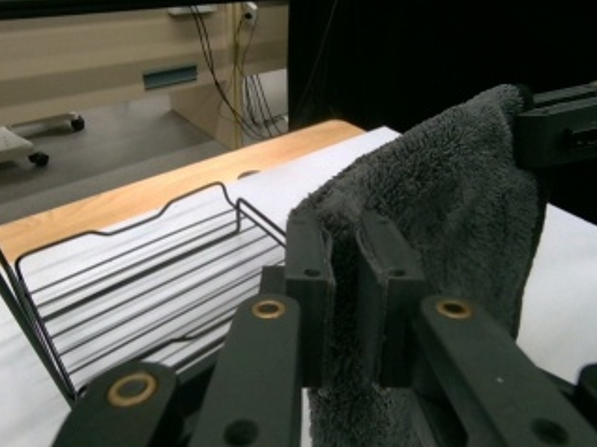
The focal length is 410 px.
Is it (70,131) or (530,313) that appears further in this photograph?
(70,131)

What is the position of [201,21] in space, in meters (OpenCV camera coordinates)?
(-0.340, -0.705, 1.408)

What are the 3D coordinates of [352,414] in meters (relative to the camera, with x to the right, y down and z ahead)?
(0.014, 0.050, 0.106)

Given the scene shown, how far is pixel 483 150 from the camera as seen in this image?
0.163 m

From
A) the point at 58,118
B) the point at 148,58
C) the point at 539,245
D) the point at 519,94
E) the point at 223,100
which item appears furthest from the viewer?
the point at 58,118

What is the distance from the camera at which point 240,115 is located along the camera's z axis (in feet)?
5.718

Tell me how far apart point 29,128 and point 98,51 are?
0.832 m

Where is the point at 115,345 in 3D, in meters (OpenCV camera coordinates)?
(-0.143, 0.095, 0.314)

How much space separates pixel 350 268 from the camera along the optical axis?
0.094 meters

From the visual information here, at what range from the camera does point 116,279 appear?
0.369m

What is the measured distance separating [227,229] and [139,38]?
1.181 m

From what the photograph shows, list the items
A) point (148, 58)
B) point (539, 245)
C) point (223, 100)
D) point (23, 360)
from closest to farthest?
point (23, 360), point (539, 245), point (148, 58), point (223, 100)

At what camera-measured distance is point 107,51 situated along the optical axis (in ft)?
4.247

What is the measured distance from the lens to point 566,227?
0.474 m

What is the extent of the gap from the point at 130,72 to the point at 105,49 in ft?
0.336

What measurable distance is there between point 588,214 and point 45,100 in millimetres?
1622

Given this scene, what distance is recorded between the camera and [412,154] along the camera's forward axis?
12.2 cm

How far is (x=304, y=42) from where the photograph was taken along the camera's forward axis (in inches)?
54.87

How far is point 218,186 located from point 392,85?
1058mm

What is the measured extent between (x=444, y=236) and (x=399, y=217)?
3.6cm

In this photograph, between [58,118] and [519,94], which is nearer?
[519,94]

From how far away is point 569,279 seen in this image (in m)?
0.405

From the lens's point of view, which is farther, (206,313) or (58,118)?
(58,118)
